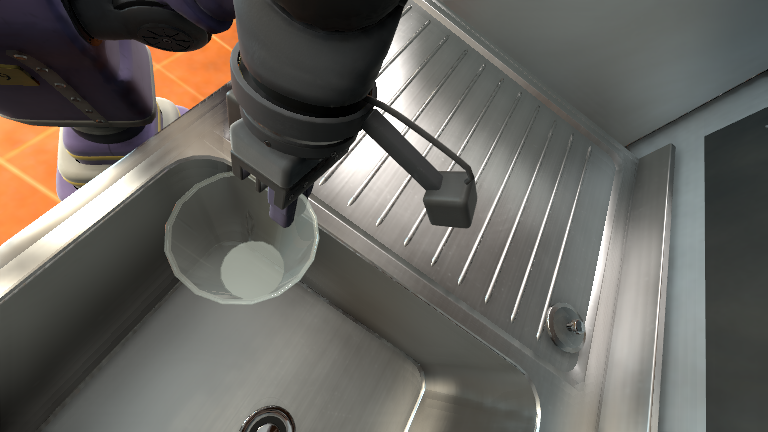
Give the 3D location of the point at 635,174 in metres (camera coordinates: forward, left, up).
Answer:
(0.630, -0.511, 0.084)

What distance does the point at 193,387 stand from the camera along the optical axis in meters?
0.501

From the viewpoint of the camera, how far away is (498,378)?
17.33 inches

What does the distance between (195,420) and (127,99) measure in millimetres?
499

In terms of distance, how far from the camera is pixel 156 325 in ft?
1.683

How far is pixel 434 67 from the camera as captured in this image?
552 mm

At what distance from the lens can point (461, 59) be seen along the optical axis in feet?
1.913

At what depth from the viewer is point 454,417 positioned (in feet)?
1.640

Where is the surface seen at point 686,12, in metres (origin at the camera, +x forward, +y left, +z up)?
(0.524, -0.511, 0.344)

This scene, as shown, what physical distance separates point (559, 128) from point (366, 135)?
1.342ft

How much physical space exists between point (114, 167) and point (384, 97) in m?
0.352

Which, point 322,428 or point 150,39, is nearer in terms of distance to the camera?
point 150,39

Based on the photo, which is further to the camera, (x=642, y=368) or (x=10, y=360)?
(x=642, y=368)

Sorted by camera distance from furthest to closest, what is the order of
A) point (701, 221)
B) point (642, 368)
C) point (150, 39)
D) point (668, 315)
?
point (701, 221) → point (668, 315) → point (642, 368) → point (150, 39)

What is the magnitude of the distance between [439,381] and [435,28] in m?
0.668

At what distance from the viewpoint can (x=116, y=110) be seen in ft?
1.548

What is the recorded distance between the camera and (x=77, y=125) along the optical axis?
19.51 inches

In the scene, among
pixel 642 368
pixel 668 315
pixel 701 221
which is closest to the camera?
pixel 642 368

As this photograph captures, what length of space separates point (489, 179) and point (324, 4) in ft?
1.451

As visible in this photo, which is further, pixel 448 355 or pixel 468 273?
pixel 448 355

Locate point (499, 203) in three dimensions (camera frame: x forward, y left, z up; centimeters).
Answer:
(48.8, -18.2, 2.0)

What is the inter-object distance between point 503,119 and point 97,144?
745 mm

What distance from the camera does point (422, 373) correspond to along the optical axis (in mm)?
627
